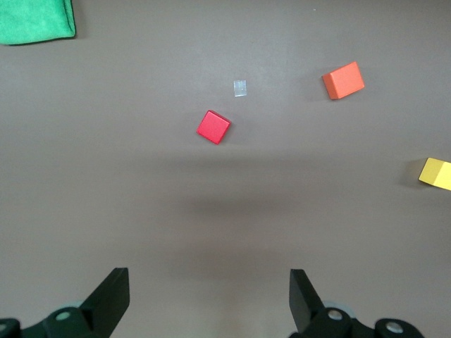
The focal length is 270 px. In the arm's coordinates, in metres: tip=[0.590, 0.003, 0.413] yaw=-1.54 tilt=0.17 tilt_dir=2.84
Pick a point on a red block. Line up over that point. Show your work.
Red block: pixel (213, 127)
Spot straight below the gripper: (233, 151)
Error right in the picture ≈ -0.035 m
Error up in the picture ≈ 0.055 m
Picture right, in the arm's axes = (cos(yaw), sin(yaw)) = (cos(-1.54), sin(-1.54)) = (0.031, -1.000)
Picture up, in the arm's axes = (-sin(yaw), cos(yaw)) = (1.000, 0.031)
Move = error right × picture right + error up × picture up = -0.035 × (0.031, -1.000) + 0.055 × (1.000, 0.031) = (0.054, 0.037) m
Target = tip + move = (0.590, 0.003) + (0.054, 0.037) = (0.644, 0.040) m
Distance to move = √(0.054² + 0.037²) = 0.065 m
Already lined up (within 0.02 m)? 0.065 ≥ 0.02, so no
